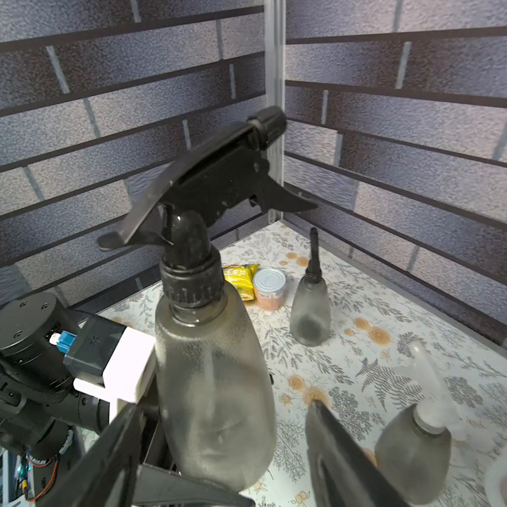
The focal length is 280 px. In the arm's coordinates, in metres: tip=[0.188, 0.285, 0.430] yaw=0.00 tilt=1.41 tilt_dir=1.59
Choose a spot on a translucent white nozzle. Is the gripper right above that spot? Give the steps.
Translucent white nozzle: at (429, 376)
Spot straight below the gripper: below the picture
Offset right in the picture ≈ 0.211 m
Offset up in the picture ≈ 0.140 m
Picture right, in the arm's axes = (cos(yaw), sin(yaw)) = (cos(0.00), sin(0.00)) = (1.000, 0.000)
Picture up, in the arm's axes = (-sin(yaw), cos(yaw)) = (0.000, 1.000)
Move = offset right × picture right + offset up × picture up = 0.211 × (1.000, 0.000) + 0.140 × (0.000, 1.000) = (0.211, 0.140) m
Goal = tip + move = (0.188, 0.285) + (0.211, 0.140) = (0.399, 0.425) m
Distance to move = √(0.211² + 0.140²) = 0.253 m
Lined up (within 0.02 m)? 0.253 ≥ 0.02, so no
